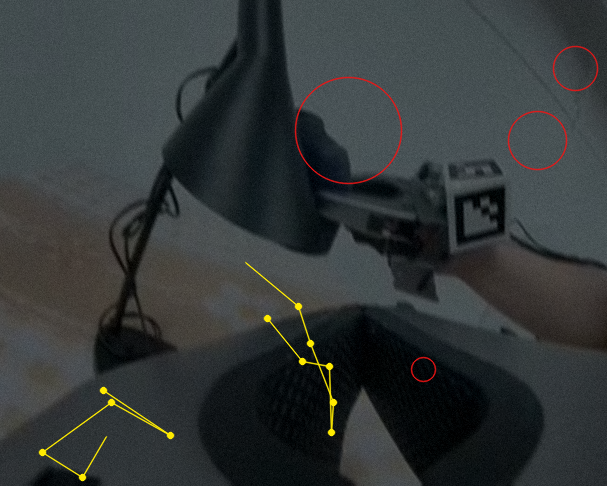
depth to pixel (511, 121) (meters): 1.23
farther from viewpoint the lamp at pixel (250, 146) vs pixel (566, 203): pixel (566, 203)
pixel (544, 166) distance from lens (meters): 1.42
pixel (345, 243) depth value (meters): 1.20
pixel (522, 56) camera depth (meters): 1.08
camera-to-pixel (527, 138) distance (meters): 1.30
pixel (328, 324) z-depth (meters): 0.10
